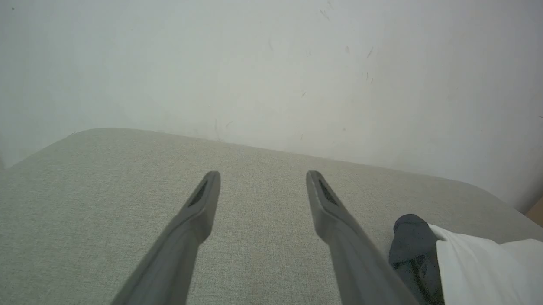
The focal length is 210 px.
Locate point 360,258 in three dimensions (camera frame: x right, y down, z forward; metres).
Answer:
(0.026, 0.031, 0.062)

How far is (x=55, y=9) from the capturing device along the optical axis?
1.577 feet

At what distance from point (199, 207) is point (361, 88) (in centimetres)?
62.5

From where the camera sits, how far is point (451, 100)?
622mm

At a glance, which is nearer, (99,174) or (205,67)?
(99,174)

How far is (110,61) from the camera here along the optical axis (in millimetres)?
544

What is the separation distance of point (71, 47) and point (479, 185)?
139.7 centimetres

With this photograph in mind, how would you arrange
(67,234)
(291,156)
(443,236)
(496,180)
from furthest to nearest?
(496,180) → (291,156) → (443,236) → (67,234)

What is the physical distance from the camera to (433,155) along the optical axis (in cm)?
71.3

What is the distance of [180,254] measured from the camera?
6.4 cm

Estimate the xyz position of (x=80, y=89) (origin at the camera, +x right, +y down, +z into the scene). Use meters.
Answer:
(-0.537, -0.178, 0.574)

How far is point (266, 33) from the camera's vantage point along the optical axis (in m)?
0.525

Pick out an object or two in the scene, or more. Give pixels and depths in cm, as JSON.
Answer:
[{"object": "pale wall", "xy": [272, 61], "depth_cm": 55.7}]

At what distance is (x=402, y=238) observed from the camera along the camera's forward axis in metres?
0.274

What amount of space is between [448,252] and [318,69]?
480 millimetres

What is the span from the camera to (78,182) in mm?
288

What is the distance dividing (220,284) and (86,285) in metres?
0.117

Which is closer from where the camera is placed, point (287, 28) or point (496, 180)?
point (287, 28)
